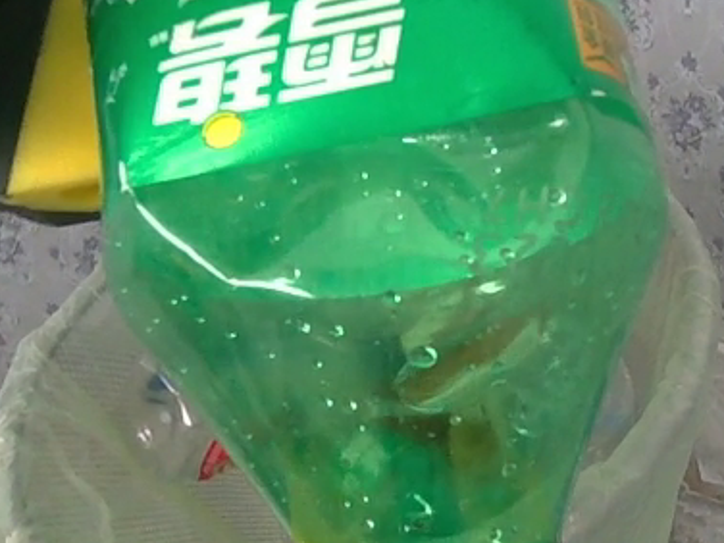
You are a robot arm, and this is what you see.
- measured depth of the spot at pixel (572,389) (centimeters): 7
- the spot at pixel (572,389) → the spot at pixel (391,538) length (centimeters): 2
- the spot at pixel (615,337) observed depth (centimeters): 7
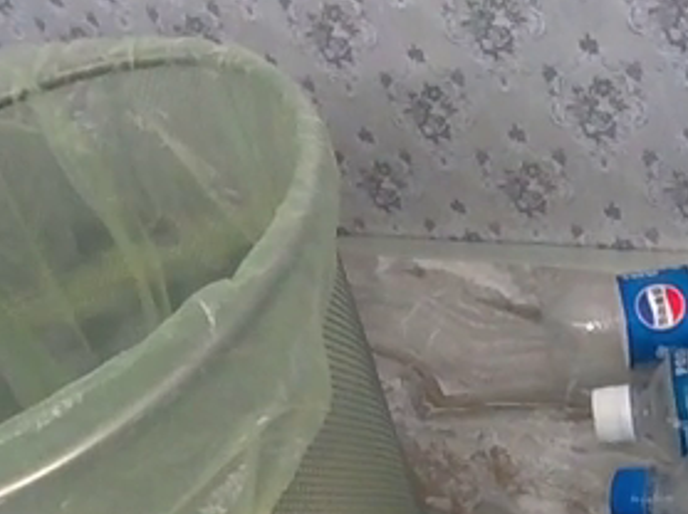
- measured depth of the spot at pixel (176,512) (centimeters): 28
- the spot at pixel (176,512) → the spot at pixel (35,169) length (centimeters): 24
- the spot at pixel (35,169) observed depth (centimeters): 47
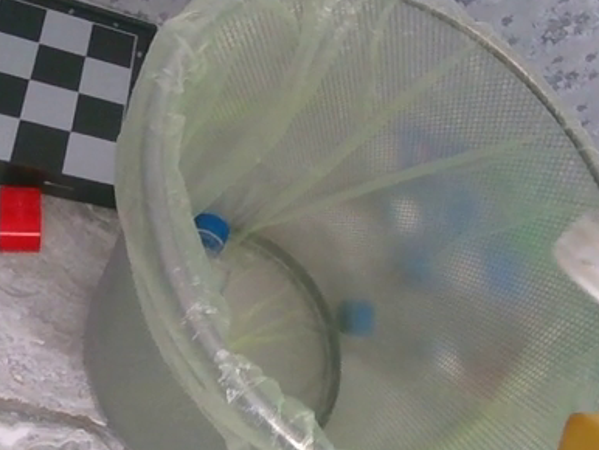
- measured depth of the spot at pixel (264,231) (centimeters): 54
- the spot at pixel (433,176) → the spot at pixel (337,143) length (centimeters): 7
- the spot at pixel (337,143) observed depth (centimeters): 43
